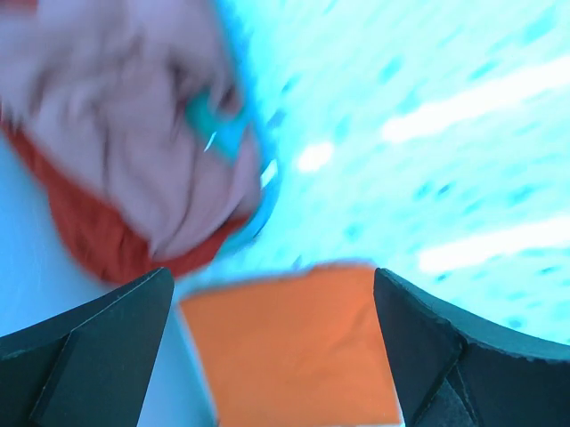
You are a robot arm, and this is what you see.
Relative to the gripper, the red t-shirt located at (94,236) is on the left.
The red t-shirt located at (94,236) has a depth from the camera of 35.6 centimeters.
